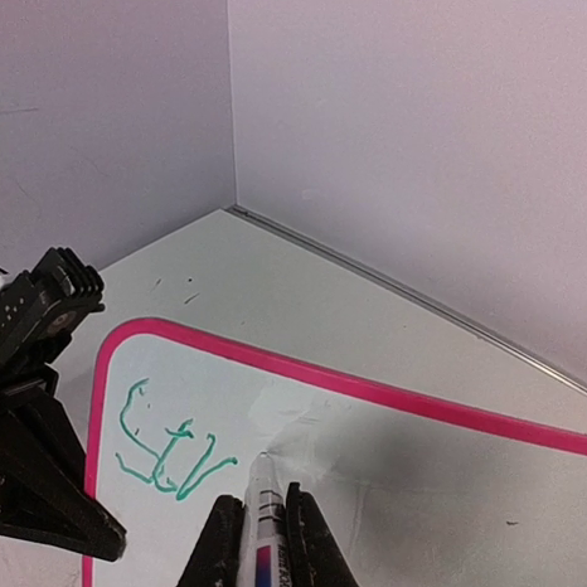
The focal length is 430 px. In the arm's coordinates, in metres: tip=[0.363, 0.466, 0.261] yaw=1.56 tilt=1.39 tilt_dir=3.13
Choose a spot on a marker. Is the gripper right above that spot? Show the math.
Marker: pixel (263, 571)
Going straight down, the gripper lands at: (271, 511)
Offset right in the image ~ -0.001 m
Offset up in the image ~ -0.022 m
Image right, in the arm's axes = (cos(yaw), sin(yaw)) = (cos(1.56), sin(1.56)) = (0.011, 1.000)
Image up, in the arm's axes = (-sin(yaw), cos(yaw)) = (-1.000, 0.011)
Move = offset right * image right + offset up * image up = -0.001 * (0.011, 1.000) + (-0.022) * (-1.000, 0.011) = (0.022, -0.001) m
New position = tip + move = (0.363, 0.466) + (0.022, -0.001) = (0.385, 0.465) m
Distance to move = sqrt(0.022**2 + (-0.001)**2) = 0.022 m
Lined up (within 0.02 m)? 0.022 >= 0.02, so no
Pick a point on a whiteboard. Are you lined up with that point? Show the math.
Whiteboard: pixel (437, 491)
Going straight down, the gripper lands at: (271, 511)
Offset right in the image ~ 0.056 m
Offset up in the image ~ 0.018 m
Image right, in the arm's axes = (cos(yaw), sin(yaw)) = (cos(1.56), sin(1.56)) = (0.011, 1.000)
Image up, in the arm's axes = (-sin(yaw), cos(yaw)) = (-1.000, 0.011)
Move = offset right * image right + offset up * image up = 0.056 * (0.011, 1.000) + 0.018 * (-1.000, 0.011) = (-0.017, 0.056) m
New position = tip + move = (0.363, 0.466) + (-0.017, 0.056) = (0.346, 0.522) m
Distance to move = sqrt((-0.017)**2 + 0.056**2) = 0.059 m
Lined up (within 0.02 m)? 0.059 >= 0.02, so no
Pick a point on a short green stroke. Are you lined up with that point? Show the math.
Short green stroke: pixel (163, 483)
Going straight down, the gripper lands at: (271, 511)
Offset right in the image ~ -0.042 m
Offset up in the image ~ 0.039 m
Image right, in the arm's axes = (cos(yaw), sin(yaw)) = (cos(1.56), sin(1.56)) = (0.011, 1.000)
Image up, in the arm's axes = (-sin(yaw), cos(yaw)) = (-1.000, 0.011)
Move = offset right * image right + offset up * image up = -0.042 * (0.011, 1.000) + 0.039 * (-1.000, 0.011) = (-0.039, -0.042) m
New position = tip + move = (0.363, 0.466) + (-0.039, -0.042) = (0.324, 0.424) m
Distance to move = sqrt((-0.039)**2 + (-0.042)**2) = 0.057 m
Lined up (within 0.02 m)? 0.057 >= 0.02, so no
